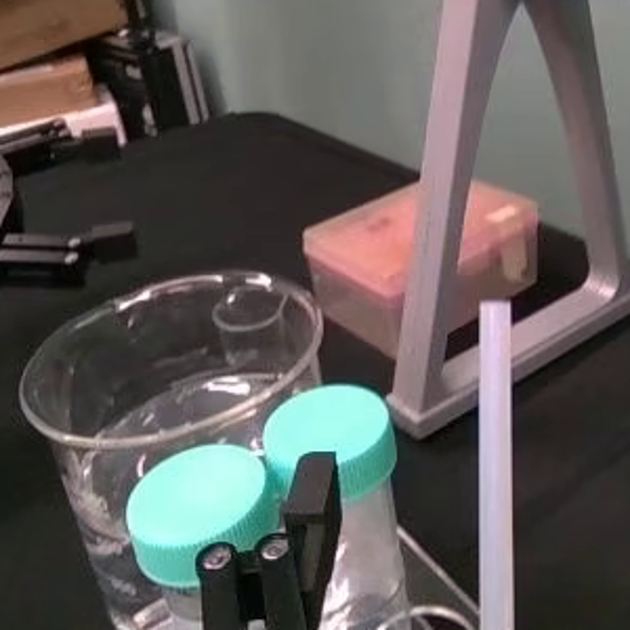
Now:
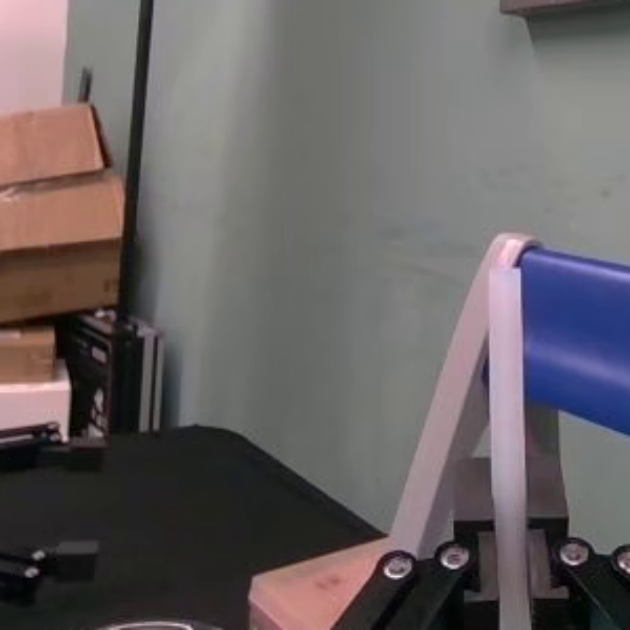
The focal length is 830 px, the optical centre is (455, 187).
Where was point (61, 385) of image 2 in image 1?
[108, 107]
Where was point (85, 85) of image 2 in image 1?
out of view
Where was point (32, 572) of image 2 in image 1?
[72, 258]
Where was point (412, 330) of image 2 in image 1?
out of view
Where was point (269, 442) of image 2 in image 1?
[317, 123]
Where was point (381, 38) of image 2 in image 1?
out of view
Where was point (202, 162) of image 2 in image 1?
out of view
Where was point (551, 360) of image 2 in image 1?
out of view
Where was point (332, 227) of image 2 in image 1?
out of view
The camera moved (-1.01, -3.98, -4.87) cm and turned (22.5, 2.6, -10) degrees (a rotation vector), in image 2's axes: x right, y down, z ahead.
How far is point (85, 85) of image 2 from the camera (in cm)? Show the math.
Same point in image 1: out of view, so can't triangulate
Estimated depth: about 231.4 cm
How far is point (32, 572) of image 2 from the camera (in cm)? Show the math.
Same point in image 1: (72, 258)
Lens distortion: small
Without the rotation = (72, 258) rotated by (-22.5, -2.6, 10) degrees = (-56, 536)
Parallax in x = -56 - 32 = -88 px
Pixels from centre = -56 - 455 = -511 px
Depth = (focal length * move right - pixels from centre * move ahead) / parallax = (830 * (-1.01) - (-511) * (-4.87)) / (-88) = (-838.3 - 2488.57) / (-88) = -3326.87 / (-88) = 37.8 cm
